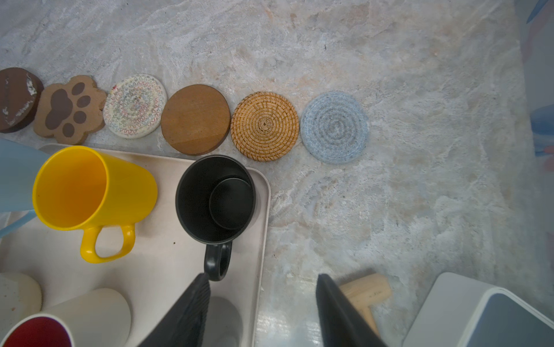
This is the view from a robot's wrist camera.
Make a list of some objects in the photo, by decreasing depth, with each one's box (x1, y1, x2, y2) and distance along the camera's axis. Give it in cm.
- paw shaped coaster: [34, 75, 106, 145], 32.1 cm
- speckled white coaster: [103, 74, 167, 139], 31.7 cm
- round wooden coaster: [161, 84, 230, 156], 30.2 cm
- woven rattan coaster: [231, 92, 299, 161], 30.1 cm
- light blue coaster: [300, 92, 369, 164], 29.3 cm
- black mug: [175, 155, 256, 281], 28.3 cm
- white tray: [0, 149, 270, 347], 27.4 cm
- yellow mug: [32, 146, 158, 263], 24.6 cm
- white mug: [0, 288, 131, 347], 22.1 cm

